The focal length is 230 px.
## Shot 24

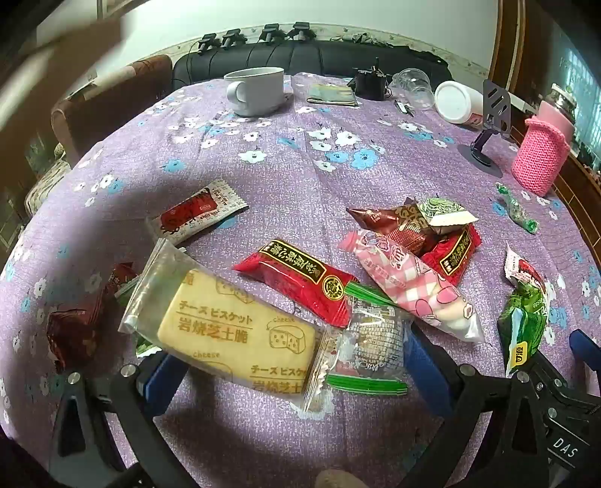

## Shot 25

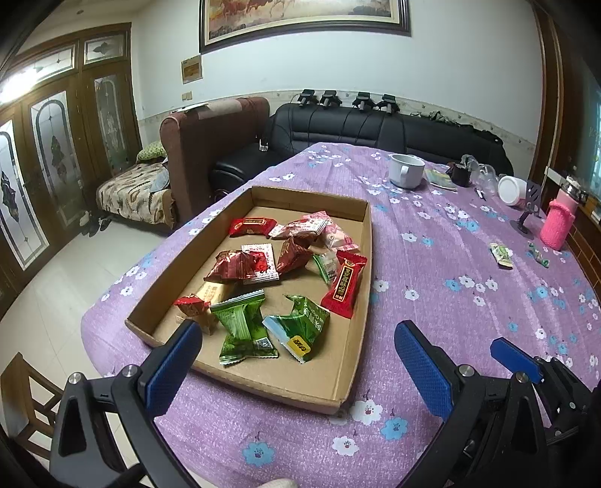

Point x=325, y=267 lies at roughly 10.1 inches from the camera.
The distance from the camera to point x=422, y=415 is 5.5 inches.
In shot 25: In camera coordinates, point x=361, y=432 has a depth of 5.4 inches.
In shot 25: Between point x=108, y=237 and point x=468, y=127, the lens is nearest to point x=468, y=127.
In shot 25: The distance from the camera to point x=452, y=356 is 7.0 inches.
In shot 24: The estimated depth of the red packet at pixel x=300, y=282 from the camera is 4.5 inches.
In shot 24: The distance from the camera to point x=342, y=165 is 7.7 inches.
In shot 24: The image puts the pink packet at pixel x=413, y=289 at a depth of 3.7 inches.
